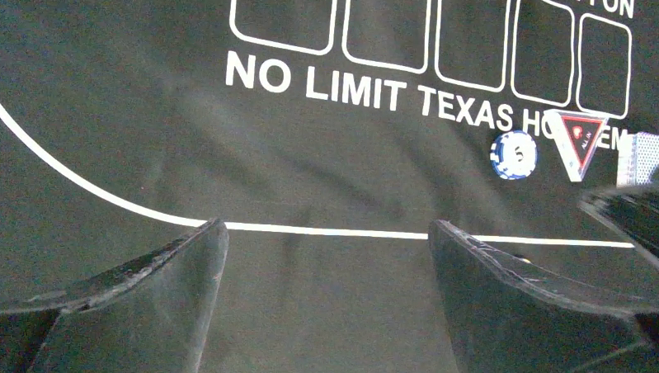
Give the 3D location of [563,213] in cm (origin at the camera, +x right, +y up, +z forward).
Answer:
(21.6, -2.5, 32.4)

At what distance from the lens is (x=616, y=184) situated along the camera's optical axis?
0.35 m

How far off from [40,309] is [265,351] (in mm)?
200

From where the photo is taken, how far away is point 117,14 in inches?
8.27

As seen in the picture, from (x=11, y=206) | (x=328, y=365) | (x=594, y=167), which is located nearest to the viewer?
(x=11, y=206)

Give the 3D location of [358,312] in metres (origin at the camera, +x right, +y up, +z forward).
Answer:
(0.021, -0.092, 0.259)

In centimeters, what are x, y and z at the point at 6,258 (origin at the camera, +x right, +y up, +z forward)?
(-17.7, -4.0, 19.3)

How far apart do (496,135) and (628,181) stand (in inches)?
6.37

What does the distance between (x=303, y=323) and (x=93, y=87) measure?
200 mm

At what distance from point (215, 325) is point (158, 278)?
0.15 m

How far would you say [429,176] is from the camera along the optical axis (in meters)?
0.28

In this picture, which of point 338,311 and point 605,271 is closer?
point 338,311

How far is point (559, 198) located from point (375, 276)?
0.20 meters

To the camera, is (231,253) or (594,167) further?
(594,167)

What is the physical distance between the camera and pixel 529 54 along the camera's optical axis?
0.31m

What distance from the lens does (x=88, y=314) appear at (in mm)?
65

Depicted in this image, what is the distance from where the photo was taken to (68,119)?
0.663ft

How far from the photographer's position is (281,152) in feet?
0.79

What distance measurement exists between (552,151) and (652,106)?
15.1cm

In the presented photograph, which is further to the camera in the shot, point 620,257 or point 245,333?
point 620,257

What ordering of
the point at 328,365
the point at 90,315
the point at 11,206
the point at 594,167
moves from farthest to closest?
the point at 594,167 > the point at 328,365 > the point at 11,206 > the point at 90,315

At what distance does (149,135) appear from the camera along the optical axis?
0.707 ft

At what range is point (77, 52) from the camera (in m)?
0.20
